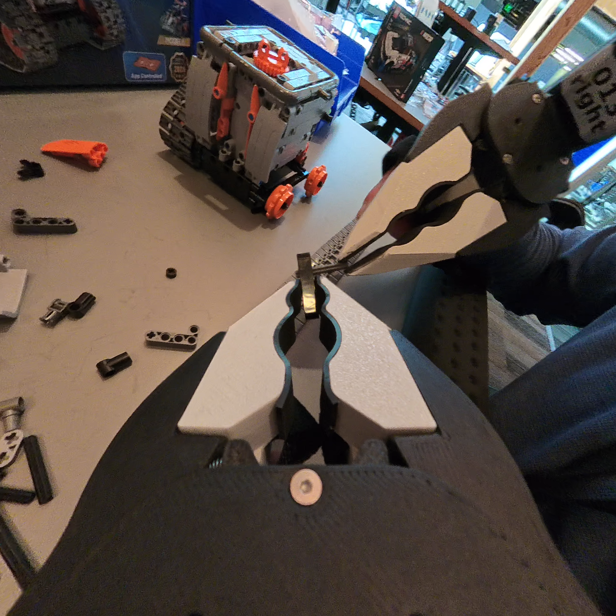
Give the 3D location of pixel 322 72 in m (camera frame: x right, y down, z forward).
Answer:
(0.013, -0.209, 0.229)

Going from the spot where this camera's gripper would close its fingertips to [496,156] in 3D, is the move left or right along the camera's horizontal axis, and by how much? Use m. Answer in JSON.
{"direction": "right", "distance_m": 0.110}

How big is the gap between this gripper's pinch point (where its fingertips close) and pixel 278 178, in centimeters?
19.5

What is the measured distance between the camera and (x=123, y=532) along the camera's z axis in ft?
0.143

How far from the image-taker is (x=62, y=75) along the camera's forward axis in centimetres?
25.0

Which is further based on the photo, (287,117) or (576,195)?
(576,195)

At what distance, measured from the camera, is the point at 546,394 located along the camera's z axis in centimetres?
23.3

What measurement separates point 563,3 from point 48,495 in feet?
22.037

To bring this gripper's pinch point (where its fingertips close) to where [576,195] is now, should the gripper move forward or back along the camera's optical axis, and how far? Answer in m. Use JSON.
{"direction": "forward", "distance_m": 3.642}

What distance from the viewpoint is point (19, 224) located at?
16.9cm

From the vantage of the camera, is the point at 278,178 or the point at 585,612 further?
the point at 278,178

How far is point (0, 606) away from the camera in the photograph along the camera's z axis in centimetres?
9.9

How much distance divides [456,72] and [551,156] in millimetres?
2865

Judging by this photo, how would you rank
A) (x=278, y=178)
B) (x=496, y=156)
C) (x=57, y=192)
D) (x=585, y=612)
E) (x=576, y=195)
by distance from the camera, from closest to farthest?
1. (x=585, y=612)
2. (x=496, y=156)
3. (x=57, y=192)
4. (x=278, y=178)
5. (x=576, y=195)

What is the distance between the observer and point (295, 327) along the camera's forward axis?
219 millimetres

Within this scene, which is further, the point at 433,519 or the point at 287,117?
the point at 287,117

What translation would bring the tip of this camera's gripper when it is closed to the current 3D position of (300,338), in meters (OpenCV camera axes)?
(-0.006, 0.041, 0.066)

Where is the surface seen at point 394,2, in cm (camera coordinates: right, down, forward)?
(43.6, -154.1, 130.4)

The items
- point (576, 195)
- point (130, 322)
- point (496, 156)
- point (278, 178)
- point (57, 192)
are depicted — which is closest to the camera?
point (496, 156)

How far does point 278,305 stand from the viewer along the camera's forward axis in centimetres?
10.9

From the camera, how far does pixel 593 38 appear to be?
400.1 centimetres

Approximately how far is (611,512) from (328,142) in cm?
52.8

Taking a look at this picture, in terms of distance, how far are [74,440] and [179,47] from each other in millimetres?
432

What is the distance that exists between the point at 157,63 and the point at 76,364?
36.4 centimetres

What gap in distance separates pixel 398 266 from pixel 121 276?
0.623 ft

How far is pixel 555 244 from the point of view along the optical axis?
1.058 ft

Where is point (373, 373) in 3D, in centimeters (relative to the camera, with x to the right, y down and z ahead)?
(2.0, 2.0, 7.8)
